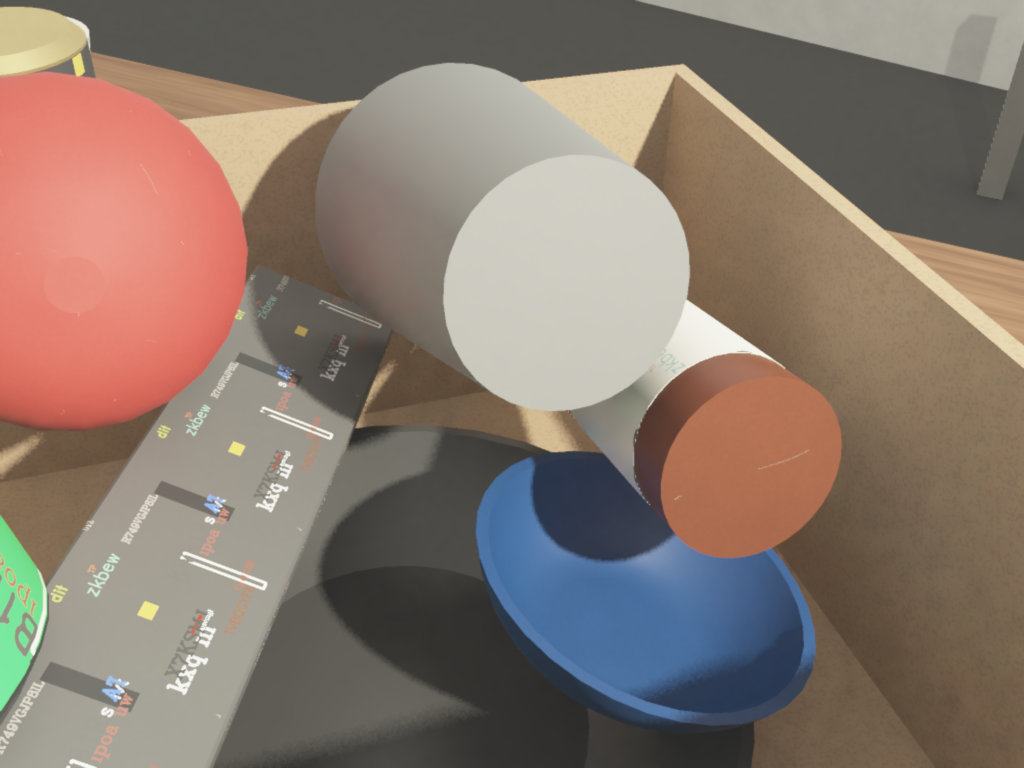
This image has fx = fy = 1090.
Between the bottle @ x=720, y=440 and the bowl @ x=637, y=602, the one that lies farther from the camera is the bowl.
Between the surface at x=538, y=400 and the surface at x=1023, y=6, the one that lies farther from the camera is the surface at x=1023, y=6.
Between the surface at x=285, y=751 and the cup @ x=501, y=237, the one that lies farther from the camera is the surface at x=285, y=751.
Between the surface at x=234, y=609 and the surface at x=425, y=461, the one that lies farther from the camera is the surface at x=425, y=461.
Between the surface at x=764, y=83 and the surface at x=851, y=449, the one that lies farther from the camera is the surface at x=764, y=83.
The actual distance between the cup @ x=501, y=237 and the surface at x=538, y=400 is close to 4 centimetres.
